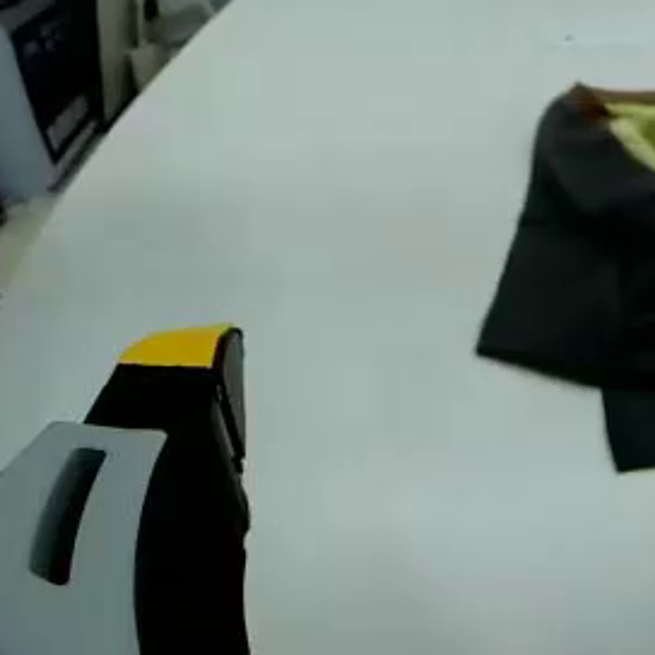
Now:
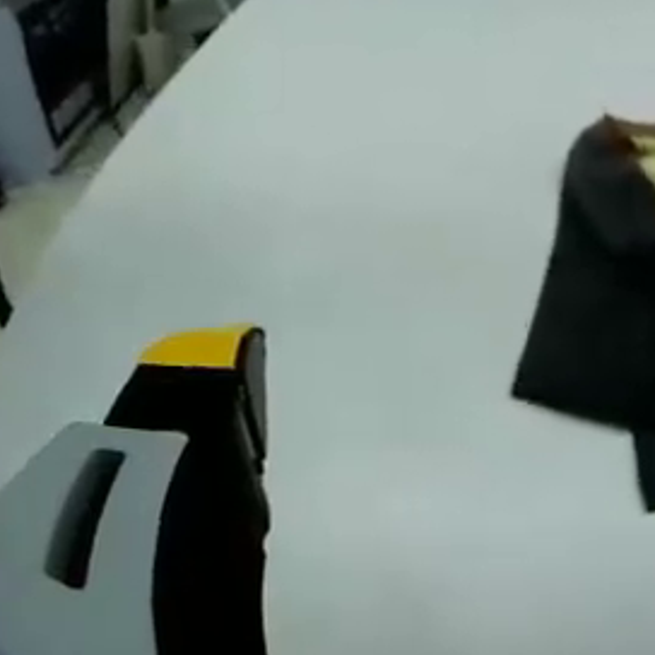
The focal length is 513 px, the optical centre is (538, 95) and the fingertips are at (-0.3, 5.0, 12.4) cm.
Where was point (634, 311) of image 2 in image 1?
[604, 271]
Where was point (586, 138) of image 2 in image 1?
[557, 107]
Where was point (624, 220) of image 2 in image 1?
[597, 184]
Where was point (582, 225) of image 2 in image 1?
[554, 191]
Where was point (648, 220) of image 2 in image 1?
[620, 181]
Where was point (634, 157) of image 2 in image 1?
[605, 121]
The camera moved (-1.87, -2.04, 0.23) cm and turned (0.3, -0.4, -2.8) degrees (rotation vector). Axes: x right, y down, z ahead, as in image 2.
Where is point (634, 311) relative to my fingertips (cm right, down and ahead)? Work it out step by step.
Match in image 1: (604, 271)
Lens distortion: too large to triangulate
Estimated depth ≈ 24.0 cm
Right of the camera ≈ 4.9 cm
Down from the camera ≈ 11.0 cm
Offset = (right, down, depth) - fingertips = (4.9, 11.0, 24.0) - (-0.3, 5.0, 12.4) = (5.2, 6.0, 11.6) cm
Between the fingers? no
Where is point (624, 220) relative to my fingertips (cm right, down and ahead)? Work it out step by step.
Match in image 1: (597, 184)
Lens distortion: too large to triangulate
Estimated depth ≈ 28.9 cm
Right of the camera ≈ 5.0 cm
Down from the camera ≈ 7.3 cm
Offset = (right, down, depth) - fingertips = (5.0, 7.3, 28.9) - (-0.3, 5.0, 12.4) = (5.3, 2.3, 16.5) cm
Between the fingers? no
